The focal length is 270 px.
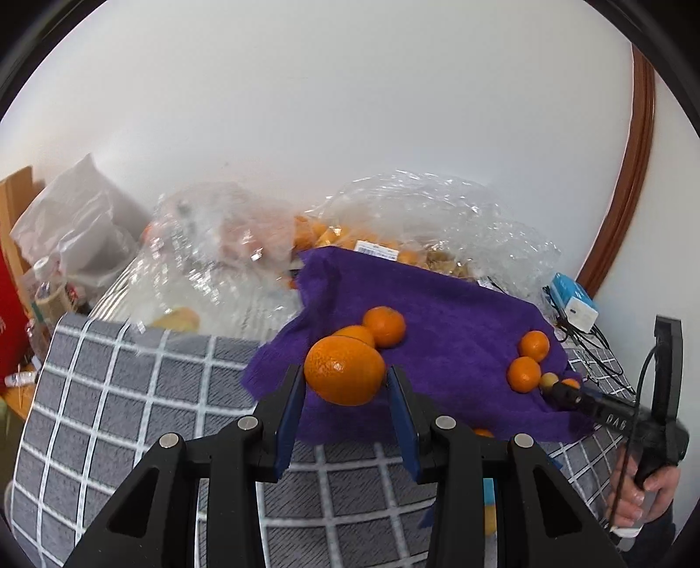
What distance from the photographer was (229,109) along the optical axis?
12.03 inches

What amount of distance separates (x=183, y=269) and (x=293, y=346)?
14.6 cm

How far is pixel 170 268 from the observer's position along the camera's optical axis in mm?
219

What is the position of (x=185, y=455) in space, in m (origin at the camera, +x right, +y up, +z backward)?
(-0.048, -0.046, -0.061)

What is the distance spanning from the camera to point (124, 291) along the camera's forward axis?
22.4 cm

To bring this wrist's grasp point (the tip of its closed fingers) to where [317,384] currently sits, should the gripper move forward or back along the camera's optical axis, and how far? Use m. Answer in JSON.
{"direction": "back", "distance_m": 0.022}

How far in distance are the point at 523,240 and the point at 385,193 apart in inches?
10.06

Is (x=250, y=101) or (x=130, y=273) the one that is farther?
(x=250, y=101)

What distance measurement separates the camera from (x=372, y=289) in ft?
1.040

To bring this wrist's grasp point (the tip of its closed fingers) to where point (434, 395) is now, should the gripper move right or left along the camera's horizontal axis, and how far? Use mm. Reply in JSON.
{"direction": "right", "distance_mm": 78}

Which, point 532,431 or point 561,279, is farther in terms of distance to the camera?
point 561,279

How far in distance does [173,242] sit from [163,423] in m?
0.173

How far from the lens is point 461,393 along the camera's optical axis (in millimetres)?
225

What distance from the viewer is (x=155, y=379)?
0.161 meters

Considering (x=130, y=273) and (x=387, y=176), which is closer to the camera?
(x=130, y=273)

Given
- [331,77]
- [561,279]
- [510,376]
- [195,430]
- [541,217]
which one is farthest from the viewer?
[561,279]

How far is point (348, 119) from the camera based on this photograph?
0.337 meters

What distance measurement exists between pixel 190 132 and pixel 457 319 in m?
0.490

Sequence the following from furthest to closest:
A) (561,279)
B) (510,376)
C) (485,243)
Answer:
1. (561,279)
2. (485,243)
3. (510,376)

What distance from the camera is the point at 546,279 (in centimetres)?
53.1

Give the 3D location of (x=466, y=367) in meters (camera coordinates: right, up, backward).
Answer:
(0.125, -0.067, -0.256)

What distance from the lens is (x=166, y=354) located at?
0.177m

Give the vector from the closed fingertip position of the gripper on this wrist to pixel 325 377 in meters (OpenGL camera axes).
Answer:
(-0.008, 0.004, 0.024)

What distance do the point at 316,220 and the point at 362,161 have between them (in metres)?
0.130

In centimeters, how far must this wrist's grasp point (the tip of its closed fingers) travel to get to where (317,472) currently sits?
8.1

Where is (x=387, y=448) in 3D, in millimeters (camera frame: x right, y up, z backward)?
(31, -106, -175)

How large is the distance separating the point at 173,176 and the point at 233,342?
1.154 ft
